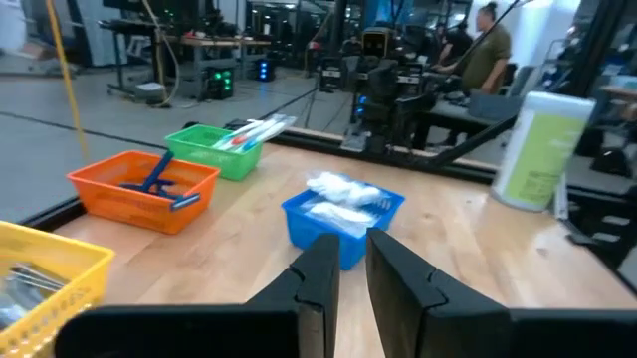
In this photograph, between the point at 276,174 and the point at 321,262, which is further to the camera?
the point at 276,174

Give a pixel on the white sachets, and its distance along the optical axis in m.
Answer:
(338,189), 0.404 m

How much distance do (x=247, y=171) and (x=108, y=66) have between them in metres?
5.58

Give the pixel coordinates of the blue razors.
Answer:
[153, 178]

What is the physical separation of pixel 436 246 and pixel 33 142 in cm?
331.4

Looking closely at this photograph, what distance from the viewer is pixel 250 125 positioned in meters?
0.61

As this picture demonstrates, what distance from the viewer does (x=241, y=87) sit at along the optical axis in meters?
5.52

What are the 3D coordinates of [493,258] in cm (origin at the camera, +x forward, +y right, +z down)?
(45.2, 24.3, 10.7)

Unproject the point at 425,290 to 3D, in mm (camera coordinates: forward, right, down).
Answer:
(65, 21, 22)

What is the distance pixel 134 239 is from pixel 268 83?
561.9 cm

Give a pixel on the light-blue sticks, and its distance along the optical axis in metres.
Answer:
[249, 134], 0.598 metres

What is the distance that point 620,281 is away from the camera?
1.438 feet

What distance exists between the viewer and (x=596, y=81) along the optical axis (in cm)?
60.7

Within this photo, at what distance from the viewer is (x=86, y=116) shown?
3.36 metres

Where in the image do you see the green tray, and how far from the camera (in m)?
(215, 158), 0.550 m

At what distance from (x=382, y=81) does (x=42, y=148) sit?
119.71 inches

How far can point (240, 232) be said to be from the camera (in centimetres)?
42.8

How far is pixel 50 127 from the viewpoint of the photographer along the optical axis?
9.630 ft

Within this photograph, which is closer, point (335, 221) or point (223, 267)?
point (223, 267)

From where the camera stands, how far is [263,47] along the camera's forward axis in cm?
533.6

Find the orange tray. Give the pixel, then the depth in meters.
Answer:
[139, 199], 0.374 meters

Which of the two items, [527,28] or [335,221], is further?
[527,28]
